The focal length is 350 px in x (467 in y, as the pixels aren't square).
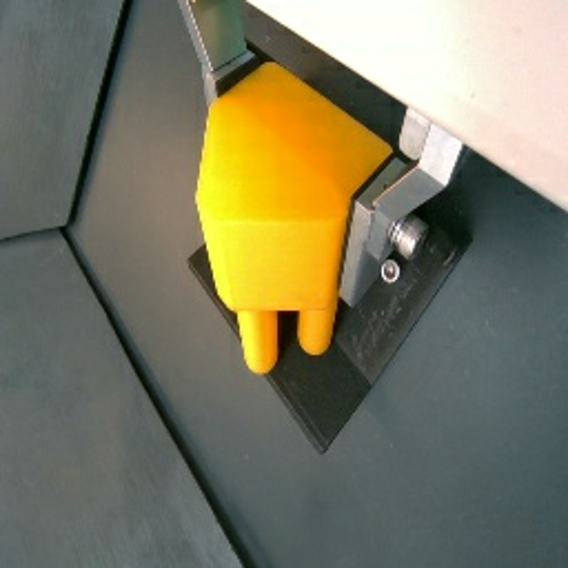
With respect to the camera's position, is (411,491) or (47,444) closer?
(411,491)

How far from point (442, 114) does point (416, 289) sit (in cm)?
11.8

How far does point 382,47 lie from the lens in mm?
72

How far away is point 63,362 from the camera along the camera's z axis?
309mm

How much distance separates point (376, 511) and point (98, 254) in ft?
0.966

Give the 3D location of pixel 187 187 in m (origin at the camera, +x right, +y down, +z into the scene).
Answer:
(-0.069, -0.056, 0.266)

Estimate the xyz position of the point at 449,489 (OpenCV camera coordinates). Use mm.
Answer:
(92, 82, 183)

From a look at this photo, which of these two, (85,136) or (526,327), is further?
(85,136)

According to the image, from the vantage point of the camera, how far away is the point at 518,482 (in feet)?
0.546

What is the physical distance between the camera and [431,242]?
172 millimetres

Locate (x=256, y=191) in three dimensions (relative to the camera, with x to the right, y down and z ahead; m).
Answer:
(-0.007, -0.023, 0.117)

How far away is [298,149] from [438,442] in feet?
0.460

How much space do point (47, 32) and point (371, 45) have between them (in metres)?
0.316

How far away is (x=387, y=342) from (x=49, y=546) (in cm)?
27.1

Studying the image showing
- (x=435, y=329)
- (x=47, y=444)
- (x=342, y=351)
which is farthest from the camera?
(x=47, y=444)

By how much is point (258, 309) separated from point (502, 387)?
0.123 m

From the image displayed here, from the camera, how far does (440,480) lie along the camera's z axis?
0.185 meters

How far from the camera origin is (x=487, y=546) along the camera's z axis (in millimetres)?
176

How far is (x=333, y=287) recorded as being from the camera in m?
0.139

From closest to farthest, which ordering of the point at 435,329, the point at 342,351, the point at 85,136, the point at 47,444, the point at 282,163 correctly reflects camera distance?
the point at 282,163, the point at 435,329, the point at 342,351, the point at 47,444, the point at 85,136

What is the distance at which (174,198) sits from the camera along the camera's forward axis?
10.83 inches

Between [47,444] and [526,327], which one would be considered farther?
[47,444]

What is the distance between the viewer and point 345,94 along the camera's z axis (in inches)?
7.74
